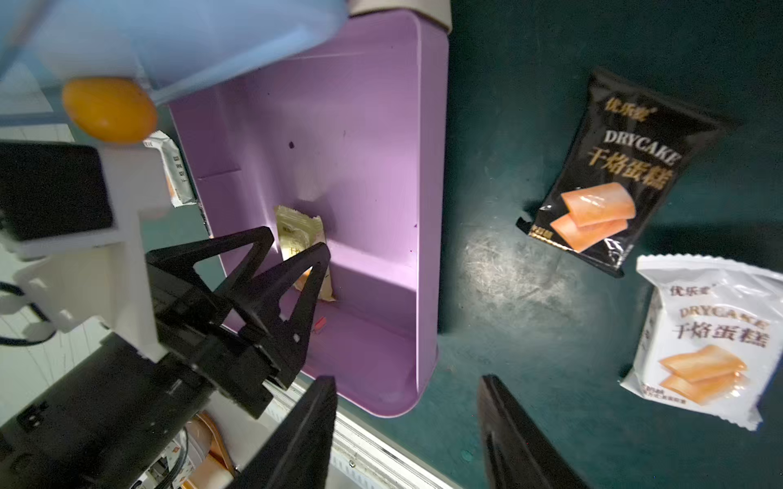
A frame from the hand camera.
The left/right displacement of the pale yellow cookie packet near (296, 237) relative to the tool tip is 0.08 metres left.
Projected onto the approach axis, the distance from the fingertips to the pale yellow cookie packet near (296, 237) comes to 0.14 metres.
